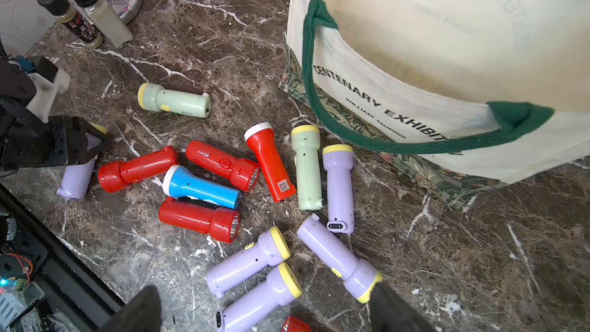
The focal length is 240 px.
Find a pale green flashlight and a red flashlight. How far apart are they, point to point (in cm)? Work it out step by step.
Pale green flashlight: at (156, 99), depth: about 41.9 cm
Red flashlight: at (118, 174), depth: about 38.5 cm
Gap across the image: about 12.7 cm
Depth gap = 41.9 - 38.5 = 3.4 cm
Total distance = sqrt(gap across the image^2 + depth gap^2) = sqrt(12.7^2 + 3.4^2) = 13.1 cm
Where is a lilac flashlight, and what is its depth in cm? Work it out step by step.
Location: (267, 252)
Edges: (207, 285), (284, 240)
Size in the image = sqrt((284 - 207)^2 + (285 - 240)^2) = 89 px
Physical size: about 12.1 cm
Distance = focal length * physical size / size in the image = 240 * 12.1 / 89 = 32.6 cm
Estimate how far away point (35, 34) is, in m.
0.56
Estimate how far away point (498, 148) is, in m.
0.22
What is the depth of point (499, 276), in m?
0.34
